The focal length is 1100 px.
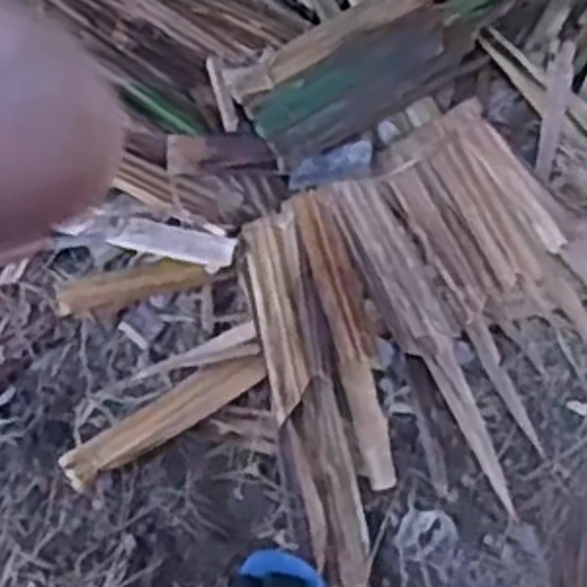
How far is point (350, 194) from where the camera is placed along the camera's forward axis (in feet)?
4.712

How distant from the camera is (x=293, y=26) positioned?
155.2 cm

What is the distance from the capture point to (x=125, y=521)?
133.3cm

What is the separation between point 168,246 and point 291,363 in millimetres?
243

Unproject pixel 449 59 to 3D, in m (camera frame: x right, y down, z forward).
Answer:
(0.216, -0.324, 1.498)

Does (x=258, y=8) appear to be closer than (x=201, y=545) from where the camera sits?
No

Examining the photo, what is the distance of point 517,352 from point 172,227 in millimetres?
473

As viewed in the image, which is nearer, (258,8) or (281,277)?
(281,277)

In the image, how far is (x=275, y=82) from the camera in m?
1.461

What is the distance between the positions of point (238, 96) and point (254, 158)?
8.6 cm

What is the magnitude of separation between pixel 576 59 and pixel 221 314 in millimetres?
599

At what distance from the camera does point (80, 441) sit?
135.6 cm

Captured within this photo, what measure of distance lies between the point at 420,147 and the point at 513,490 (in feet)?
1.505

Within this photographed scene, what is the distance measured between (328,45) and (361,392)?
0.484m

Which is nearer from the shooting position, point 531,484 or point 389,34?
point 531,484

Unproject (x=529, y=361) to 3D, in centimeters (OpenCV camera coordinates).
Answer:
(29.9, 8.6, 138.5)

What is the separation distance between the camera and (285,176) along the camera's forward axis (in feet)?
4.755

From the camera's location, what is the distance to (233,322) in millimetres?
1429

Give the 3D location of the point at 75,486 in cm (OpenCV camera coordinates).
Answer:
(-25.9, 22.9, 133.9)

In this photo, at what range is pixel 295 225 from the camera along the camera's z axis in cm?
142.6

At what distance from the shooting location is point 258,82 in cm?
145.6
